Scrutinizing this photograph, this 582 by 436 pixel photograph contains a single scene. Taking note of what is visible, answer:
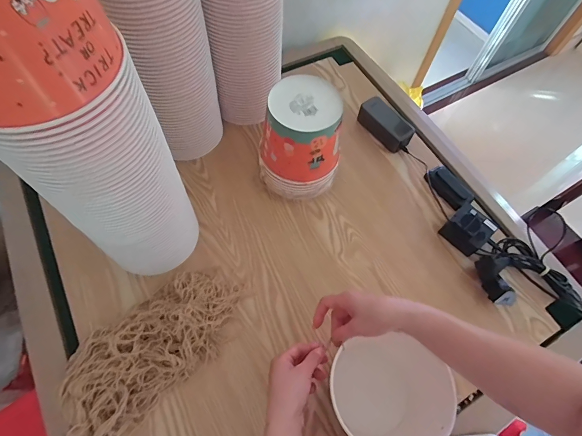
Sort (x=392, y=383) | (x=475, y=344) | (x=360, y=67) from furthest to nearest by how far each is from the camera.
1. (x=360, y=67)
2. (x=392, y=383)
3. (x=475, y=344)

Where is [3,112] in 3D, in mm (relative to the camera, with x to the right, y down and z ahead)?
(-231, -85, 280)

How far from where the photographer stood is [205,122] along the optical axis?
69.1cm

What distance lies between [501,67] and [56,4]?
2.39 metres

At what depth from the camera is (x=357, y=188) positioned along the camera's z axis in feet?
2.49

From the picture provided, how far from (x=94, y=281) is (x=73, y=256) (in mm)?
65

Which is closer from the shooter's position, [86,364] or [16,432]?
[86,364]

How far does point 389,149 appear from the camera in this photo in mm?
794

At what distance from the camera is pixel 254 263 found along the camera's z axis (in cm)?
66.1

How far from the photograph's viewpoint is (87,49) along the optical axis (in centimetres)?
28.5

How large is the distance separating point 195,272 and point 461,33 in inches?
98.74

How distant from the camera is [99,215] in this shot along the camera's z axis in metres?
0.44

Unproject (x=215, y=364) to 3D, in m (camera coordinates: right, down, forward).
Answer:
(-0.123, 0.240, 0.570)

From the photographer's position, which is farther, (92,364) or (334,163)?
(334,163)

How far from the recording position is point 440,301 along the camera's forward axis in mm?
634

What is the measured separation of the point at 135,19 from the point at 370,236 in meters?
0.54

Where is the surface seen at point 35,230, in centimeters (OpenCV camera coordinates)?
(-48.9, 2.4, 66.7)

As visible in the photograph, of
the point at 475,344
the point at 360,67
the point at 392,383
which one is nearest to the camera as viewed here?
the point at 475,344

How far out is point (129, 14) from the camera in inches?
18.82

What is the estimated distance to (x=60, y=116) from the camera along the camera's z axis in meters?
0.32

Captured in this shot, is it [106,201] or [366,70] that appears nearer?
[106,201]

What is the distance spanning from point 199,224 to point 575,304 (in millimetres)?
724

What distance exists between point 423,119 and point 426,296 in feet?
1.46
